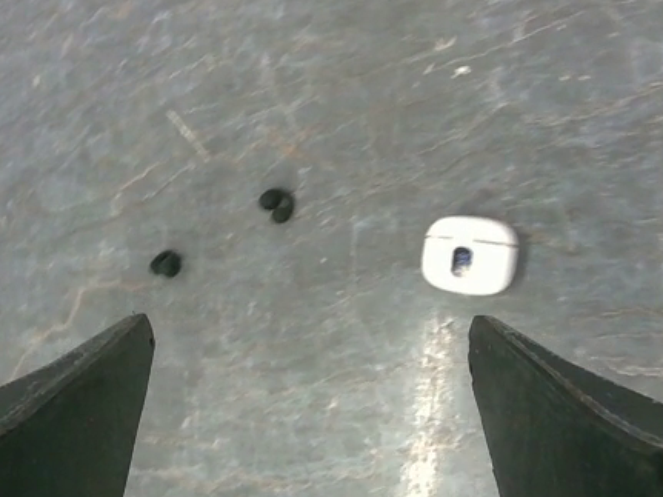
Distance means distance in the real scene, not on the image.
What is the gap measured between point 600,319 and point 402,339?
0.382 feet

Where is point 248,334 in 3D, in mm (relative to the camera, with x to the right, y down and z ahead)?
(-61, 63, 438)

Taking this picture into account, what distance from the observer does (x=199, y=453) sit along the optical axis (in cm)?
44.3

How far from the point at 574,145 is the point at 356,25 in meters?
0.18

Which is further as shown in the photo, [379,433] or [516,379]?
[379,433]

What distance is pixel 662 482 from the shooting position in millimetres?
68

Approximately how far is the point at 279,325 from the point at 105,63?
0.32 meters

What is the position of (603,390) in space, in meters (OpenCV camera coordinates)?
(0.043, 0.023, 0.096)

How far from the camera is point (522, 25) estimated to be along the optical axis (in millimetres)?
376

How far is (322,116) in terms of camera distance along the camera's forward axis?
1.434 ft

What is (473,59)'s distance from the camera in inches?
15.30

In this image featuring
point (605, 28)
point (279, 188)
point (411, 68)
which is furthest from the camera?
point (279, 188)

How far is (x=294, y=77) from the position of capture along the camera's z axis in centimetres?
45.4

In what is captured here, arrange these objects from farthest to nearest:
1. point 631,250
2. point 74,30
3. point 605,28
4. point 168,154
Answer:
1. point 74,30
2. point 168,154
3. point 605,28
4. point 631,250

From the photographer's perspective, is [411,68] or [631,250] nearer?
[631,250]

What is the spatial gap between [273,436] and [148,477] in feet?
0.40

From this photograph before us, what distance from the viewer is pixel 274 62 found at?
46.5cm

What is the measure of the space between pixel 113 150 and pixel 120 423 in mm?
460

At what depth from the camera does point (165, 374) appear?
47.0 cm

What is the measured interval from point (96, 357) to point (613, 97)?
0.33 meters

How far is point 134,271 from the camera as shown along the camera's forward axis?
19.78 inches

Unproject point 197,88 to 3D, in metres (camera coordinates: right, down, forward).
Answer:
(-0.112, -0.134, 0.501)

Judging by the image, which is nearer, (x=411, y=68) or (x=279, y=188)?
(x=411, y=68)
